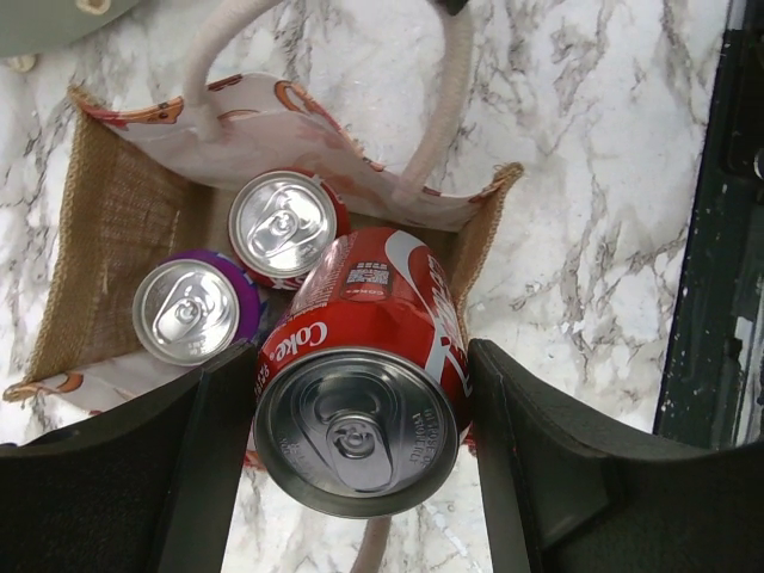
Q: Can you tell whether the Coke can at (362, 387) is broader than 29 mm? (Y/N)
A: Y
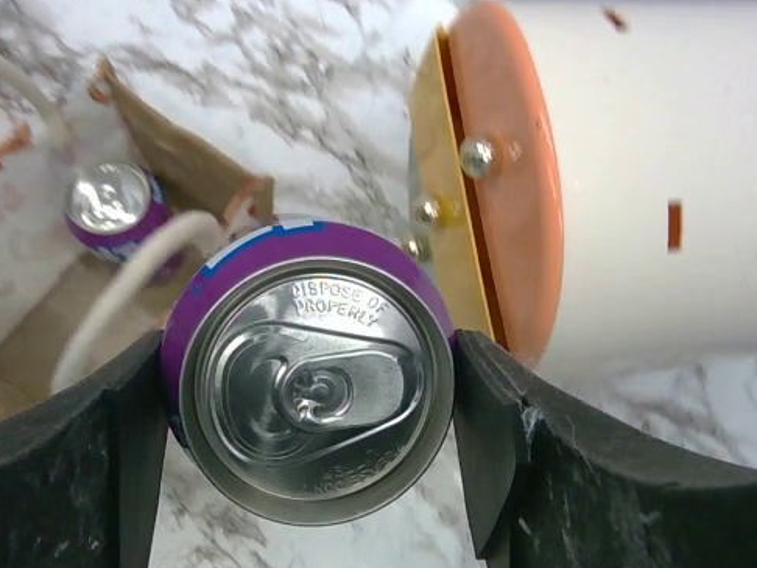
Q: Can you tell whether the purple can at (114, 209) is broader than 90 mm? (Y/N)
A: N
